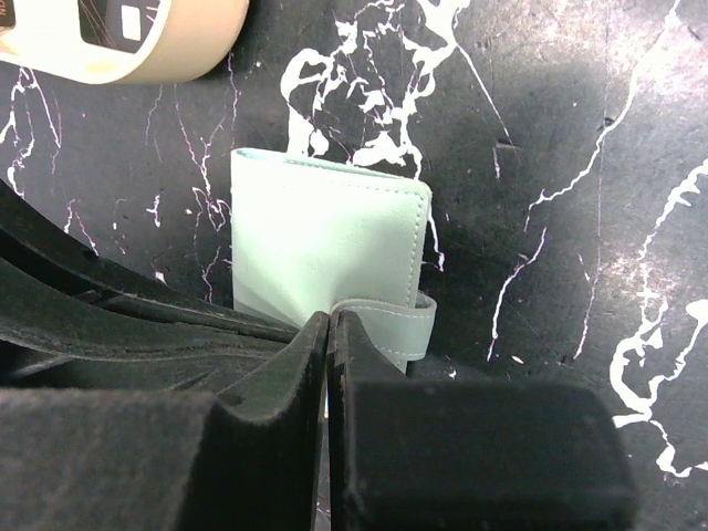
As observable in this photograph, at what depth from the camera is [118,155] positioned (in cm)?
19.8

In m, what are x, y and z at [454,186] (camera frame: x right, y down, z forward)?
(0.033, -0.028, 0.146)

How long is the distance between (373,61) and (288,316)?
9.6cm

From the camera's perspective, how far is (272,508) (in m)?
0.062

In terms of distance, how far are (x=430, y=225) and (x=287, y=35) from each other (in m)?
0.082

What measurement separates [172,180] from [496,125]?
13.7 centimetres

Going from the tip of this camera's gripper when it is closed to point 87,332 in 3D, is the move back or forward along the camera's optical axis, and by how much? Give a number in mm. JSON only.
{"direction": "back", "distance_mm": 42}

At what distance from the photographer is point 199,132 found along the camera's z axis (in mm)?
177

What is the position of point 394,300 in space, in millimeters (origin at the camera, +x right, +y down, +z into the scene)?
(14, 10, 149)

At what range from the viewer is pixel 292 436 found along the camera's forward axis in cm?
6.8

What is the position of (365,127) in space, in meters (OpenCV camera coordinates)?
(0.004, -0.049, 0.150)

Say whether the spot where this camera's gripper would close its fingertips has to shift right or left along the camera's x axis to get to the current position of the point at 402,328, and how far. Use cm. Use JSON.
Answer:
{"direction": "right", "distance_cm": 2.4}

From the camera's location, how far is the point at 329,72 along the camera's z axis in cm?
14.9

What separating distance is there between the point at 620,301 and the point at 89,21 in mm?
223

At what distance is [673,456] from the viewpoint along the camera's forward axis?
0.148 m

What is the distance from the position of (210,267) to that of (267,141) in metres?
0.067

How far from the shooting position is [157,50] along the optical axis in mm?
123

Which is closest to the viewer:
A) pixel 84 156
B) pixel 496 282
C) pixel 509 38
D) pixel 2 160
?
pixel 509 38

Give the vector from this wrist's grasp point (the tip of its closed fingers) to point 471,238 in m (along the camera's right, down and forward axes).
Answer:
(0.048, -0.027, 0.000)

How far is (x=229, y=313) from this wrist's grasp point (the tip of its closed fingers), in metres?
0.036

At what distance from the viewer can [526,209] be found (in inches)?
5.48

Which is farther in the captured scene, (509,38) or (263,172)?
(263,172)

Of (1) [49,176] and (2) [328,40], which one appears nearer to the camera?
(2) [328,40]

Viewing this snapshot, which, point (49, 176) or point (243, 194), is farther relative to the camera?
point (49, 176)

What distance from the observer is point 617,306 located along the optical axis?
0.455 ft

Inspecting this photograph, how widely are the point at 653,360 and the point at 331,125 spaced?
13.4cm

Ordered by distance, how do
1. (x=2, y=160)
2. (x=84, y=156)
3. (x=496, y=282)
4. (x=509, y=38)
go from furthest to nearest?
1. (x=2, y=160)
2. (x=84, y=156)
3. (x=496, y=282)
4. (x=509, y=38)
